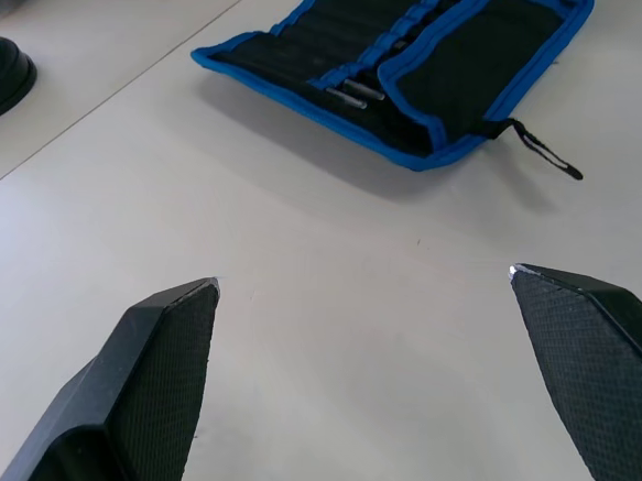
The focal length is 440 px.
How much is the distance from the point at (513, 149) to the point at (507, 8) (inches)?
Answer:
They're about 4.2 inches apart.
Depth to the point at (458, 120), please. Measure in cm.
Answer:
About 21.7 centimeters from the camera.
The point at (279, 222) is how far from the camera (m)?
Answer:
The camera is 0.218 meters from the point at (279, 222).
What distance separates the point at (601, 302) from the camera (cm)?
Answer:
Approximately 7.1 centimeters.
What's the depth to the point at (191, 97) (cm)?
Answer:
It's roughly 28.9 centimeters from the lens.
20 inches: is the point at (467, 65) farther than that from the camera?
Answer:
nope
